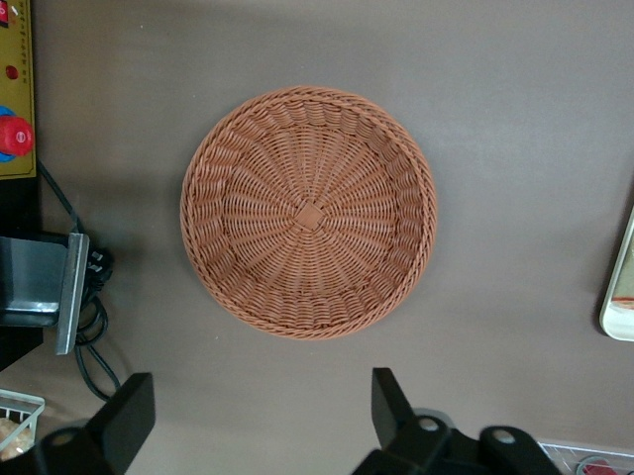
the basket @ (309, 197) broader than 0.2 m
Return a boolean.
true
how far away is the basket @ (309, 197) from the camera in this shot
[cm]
46.9 cm
